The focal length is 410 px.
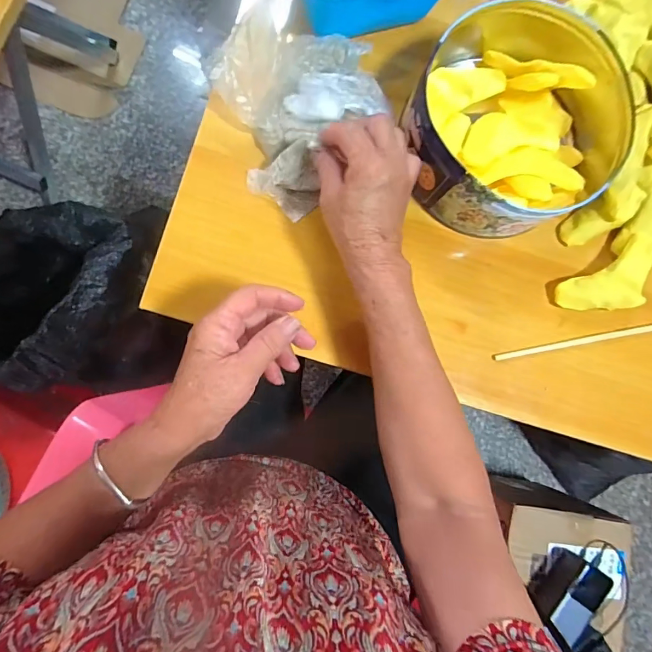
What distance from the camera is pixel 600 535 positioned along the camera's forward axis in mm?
679

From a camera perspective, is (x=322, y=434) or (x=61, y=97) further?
(x=61, y=97)

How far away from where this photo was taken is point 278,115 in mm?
400

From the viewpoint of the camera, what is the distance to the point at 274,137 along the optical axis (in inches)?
15.67

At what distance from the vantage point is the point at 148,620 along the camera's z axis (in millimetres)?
198

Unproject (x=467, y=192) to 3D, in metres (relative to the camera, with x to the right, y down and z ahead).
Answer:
(0.119, -0.114, 0.375)

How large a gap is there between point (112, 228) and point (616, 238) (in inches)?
23.97

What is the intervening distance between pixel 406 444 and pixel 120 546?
8.46 inches

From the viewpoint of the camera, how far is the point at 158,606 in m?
0.21

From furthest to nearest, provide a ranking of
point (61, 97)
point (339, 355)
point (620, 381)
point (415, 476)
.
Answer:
1. point (61, 97)
2. point (620, 381)
3. point (339, 355)
4. point (415, 476)

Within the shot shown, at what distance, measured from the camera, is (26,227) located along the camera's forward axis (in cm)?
57.8

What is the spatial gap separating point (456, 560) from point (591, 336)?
0.959ft

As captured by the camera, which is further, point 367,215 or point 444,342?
point 444,342

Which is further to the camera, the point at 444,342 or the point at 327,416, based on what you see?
the point at 327,416

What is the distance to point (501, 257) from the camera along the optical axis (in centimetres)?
45.1

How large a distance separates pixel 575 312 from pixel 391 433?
0.25 m

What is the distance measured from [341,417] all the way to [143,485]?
1.081ft

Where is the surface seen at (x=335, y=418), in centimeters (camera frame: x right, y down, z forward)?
(1.0, 13.1, 57.4)

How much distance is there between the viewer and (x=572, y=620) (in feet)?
1.98

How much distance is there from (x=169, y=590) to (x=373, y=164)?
311 mm

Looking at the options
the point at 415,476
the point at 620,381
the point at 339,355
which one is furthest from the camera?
the point at 620,381

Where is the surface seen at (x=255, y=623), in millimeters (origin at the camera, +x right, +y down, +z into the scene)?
(-38, 157, 209)

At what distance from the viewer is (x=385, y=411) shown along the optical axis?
341 mm
